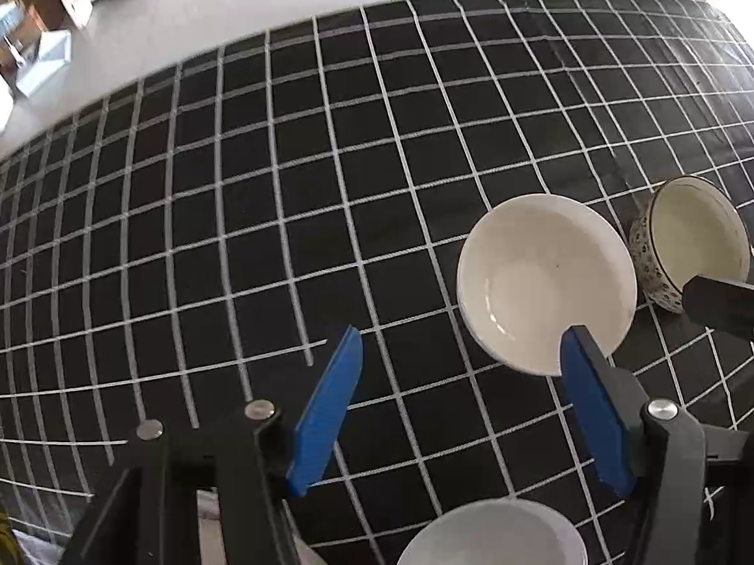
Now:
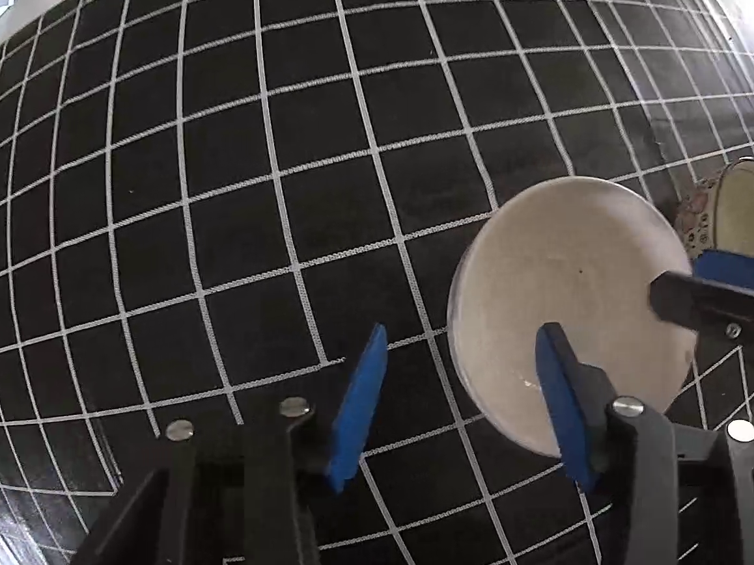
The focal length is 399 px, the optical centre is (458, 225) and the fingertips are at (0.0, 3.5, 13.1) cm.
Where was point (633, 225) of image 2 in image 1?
[586, 230]
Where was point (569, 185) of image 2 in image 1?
[533, 201]
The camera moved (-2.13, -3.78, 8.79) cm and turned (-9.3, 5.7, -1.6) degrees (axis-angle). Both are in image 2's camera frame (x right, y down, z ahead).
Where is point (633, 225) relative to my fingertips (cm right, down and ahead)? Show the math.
Match in image 1: (586, 230)
Lens distortion: too large to triangulate
Depth ~ 16.2 cm
Right of the camera ~ 7.6 cm
Down from the camera ~ 0.0 cm
Offset = (right, down, depth) - fingertips = (7.6, 0.0, 16.2) - (0.0, 3.5, 13.1) = (7.6, -3.5, 3.1) cm
If I closed now, would that point be between the fingertips? no
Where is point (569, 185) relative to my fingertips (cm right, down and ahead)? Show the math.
Match in image 1: (533, 201)
Lens distortion: small
With the camera's turn undone = (533, 201) rotated by (9.3, -5.7, 1.6) degrees = (495, 137)
Parallax in x = 495 - 569 = -74 px
Pixels from centre = 495 - 458 = 37 px
Depth = (focal length * move right - pixels from centre * move ahead) / parallax = (399 * (-2.13) - 37 * 8.79) / (-74) = (-849.87 - 325.23) / (-74) = -1175.1 / (-74) = 15.9 cm
Right of the camera ~ 4.6 cm
Down from the camera ~ -1.6 cm
Offset = (right, down, depth) - fingertips = (4.6, -1.6, 15.9) - (0.0, 3.5, 13.1) = (4.6, -5.1, 2.8) cm
If I closed now, would that point be between the fingertips? no
